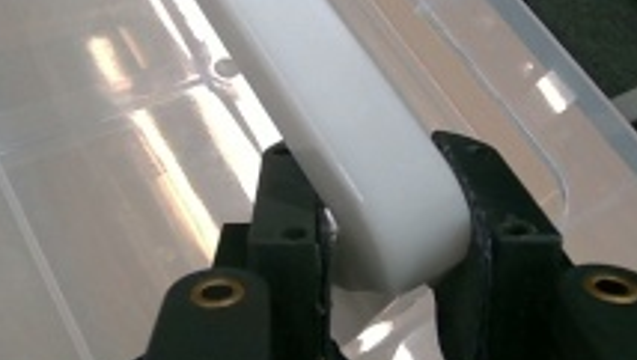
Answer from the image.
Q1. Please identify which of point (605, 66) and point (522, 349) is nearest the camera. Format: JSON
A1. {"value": "point (522, 349)"}

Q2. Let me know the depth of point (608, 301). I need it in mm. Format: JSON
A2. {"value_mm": 70}

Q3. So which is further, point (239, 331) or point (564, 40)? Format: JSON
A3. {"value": "point (564, 40)"}

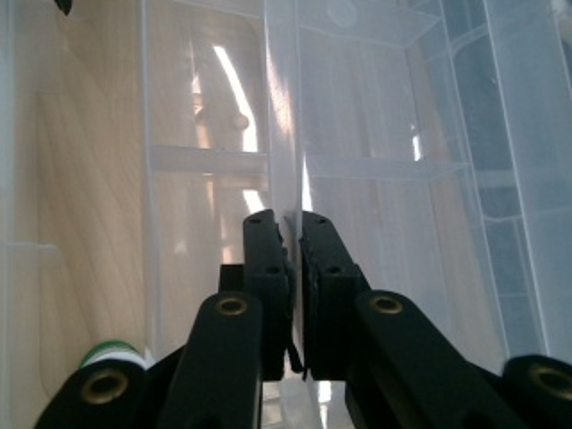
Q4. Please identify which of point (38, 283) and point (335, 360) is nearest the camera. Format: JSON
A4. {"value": "point (335, 360)"}

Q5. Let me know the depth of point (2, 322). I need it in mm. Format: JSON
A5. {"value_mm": 141}

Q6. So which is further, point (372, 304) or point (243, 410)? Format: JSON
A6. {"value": "point (372, 304)"}

